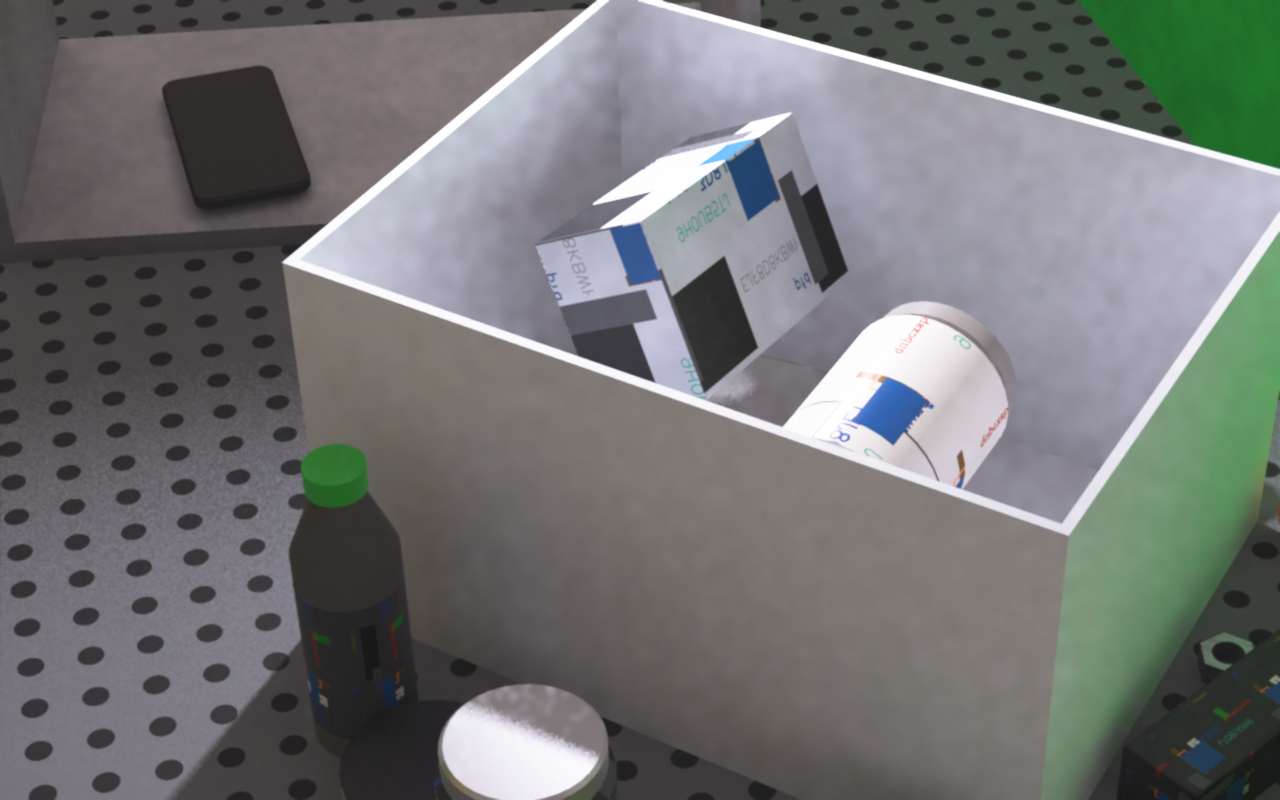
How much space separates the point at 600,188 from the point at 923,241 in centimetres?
19.4

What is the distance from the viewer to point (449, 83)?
1706 millimetres

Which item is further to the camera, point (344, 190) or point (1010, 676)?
point (344, 190)

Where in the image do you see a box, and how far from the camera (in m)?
(698, 259), 1.231 m

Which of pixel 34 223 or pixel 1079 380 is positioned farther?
pixel 34 223

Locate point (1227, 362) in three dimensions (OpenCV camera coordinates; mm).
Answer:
(275, -18, 1174)

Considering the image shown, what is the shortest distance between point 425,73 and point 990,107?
0.543 meters

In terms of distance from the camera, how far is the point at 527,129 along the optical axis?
1.340m

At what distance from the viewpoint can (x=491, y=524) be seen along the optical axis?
1.212m

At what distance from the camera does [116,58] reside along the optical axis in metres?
1.743

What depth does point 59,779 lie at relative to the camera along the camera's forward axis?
1.227 meters

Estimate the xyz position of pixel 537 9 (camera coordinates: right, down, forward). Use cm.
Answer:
(-7.4, -28.2, 181.2)

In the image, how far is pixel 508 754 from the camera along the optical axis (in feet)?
3.440

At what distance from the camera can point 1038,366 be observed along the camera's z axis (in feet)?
4.489

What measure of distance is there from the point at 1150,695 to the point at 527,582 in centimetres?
31.7

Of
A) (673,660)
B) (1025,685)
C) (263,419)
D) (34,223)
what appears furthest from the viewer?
(34,223)

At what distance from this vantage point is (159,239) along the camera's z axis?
1574 millimetres

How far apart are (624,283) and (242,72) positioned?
58.1 cm
